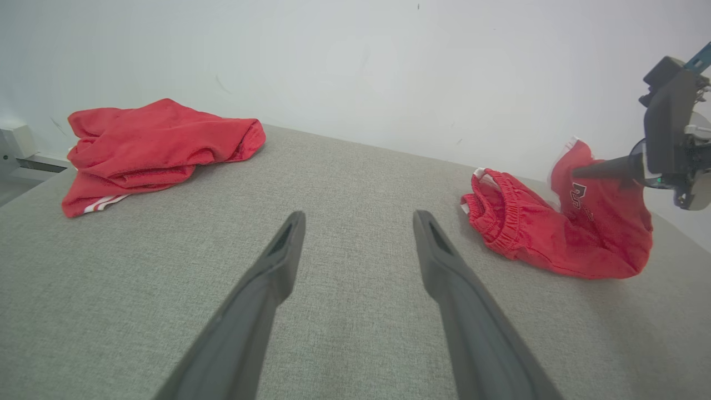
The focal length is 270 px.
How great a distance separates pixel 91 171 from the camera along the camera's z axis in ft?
0.82

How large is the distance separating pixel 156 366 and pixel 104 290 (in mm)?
78

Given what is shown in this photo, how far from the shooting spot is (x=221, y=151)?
323mm

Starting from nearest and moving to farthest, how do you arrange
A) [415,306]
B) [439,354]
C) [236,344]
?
[236,344] → [439,354] → [415,306]

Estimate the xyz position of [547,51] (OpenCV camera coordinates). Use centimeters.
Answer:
(41.1, -34.2, 55.6)

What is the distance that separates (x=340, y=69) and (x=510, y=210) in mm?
482

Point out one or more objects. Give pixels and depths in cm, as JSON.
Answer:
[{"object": "shorts", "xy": [534, 233], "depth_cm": 28.3}]

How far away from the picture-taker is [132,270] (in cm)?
21.2

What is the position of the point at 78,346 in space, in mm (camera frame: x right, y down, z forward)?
(-190, 93, 168)

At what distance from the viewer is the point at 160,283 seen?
20.8 centimetres

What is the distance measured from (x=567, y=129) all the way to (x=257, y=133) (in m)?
0.72

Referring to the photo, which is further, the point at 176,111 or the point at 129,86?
the point at 129,86

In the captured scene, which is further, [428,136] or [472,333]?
[428,136]

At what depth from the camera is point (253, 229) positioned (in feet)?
0.87

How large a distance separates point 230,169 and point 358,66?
1.309ft

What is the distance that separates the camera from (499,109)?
625mm

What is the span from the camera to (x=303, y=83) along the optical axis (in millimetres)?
606

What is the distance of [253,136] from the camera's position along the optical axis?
37.7 centimetres
